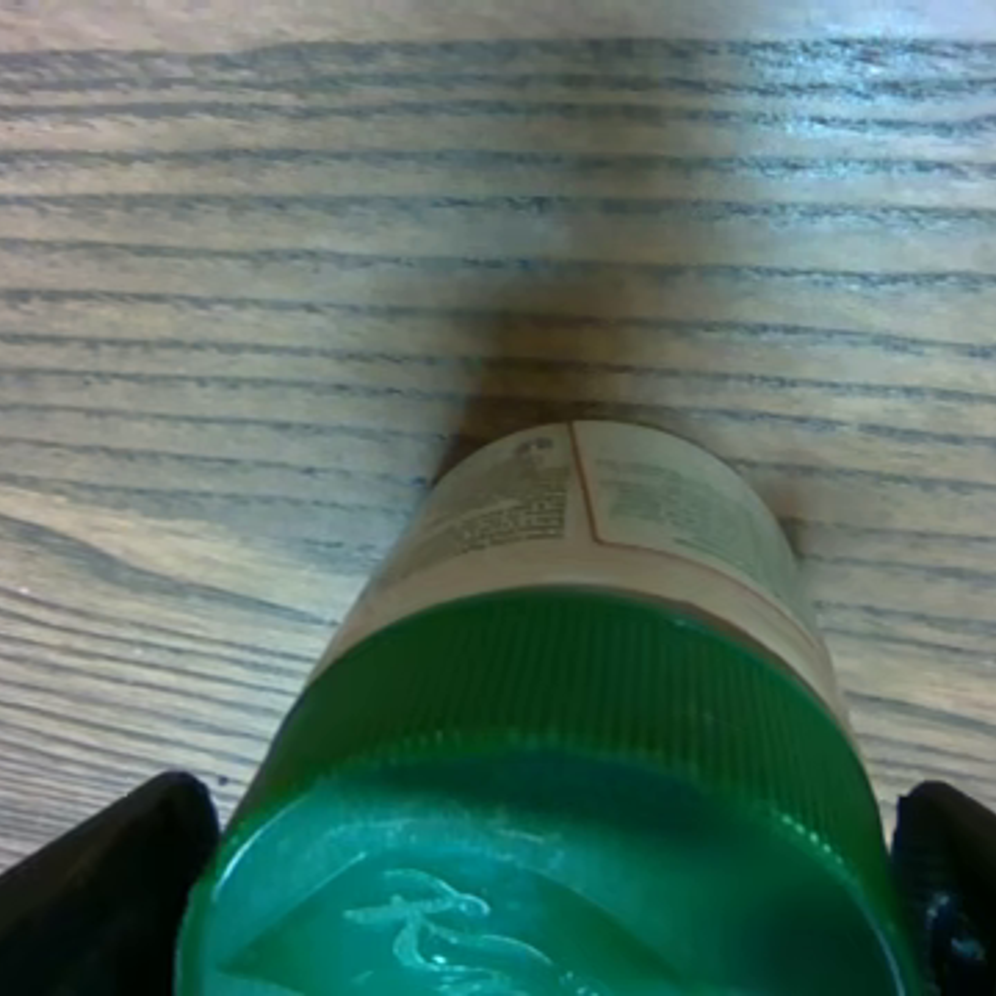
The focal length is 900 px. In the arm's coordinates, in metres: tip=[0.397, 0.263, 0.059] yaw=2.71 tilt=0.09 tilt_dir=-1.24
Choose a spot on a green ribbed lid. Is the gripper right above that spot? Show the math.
Green ribbed lid: at (560, 831)
Going straight down, the gripper lands at: (587, 567)
Error right in the image: about 0.001 m
Error up in the image: about 0.018 m, after correcting for the viewing angle (in raw pixels, the point is below the landing spot)
Image right, in the arm's axes = (cos(yaw), sin(yaw)) = (cos(2.71), sin(2.71)) = (-0.908, 0.418)
Image up, in the arm's axes = (-sin(yaw), cos(yaw)) = (-0.418, -0.908)
Move = error right * image right + error up * image up = 0.001 * (-0.908, 0.418) + 0.018 * (-0.418, -0.908) = (-0.008, -0.016) m
Goal = tip + move = (0.397, 0.263) + (-0.008, -0.016) = (0.389, 0.247) m
Length of the move = sqrt((-0.008)^2 + (-0.016)^2) = 0.018 m
Lined up (within 0.02 m)? 0.018 < 0.02, so yes
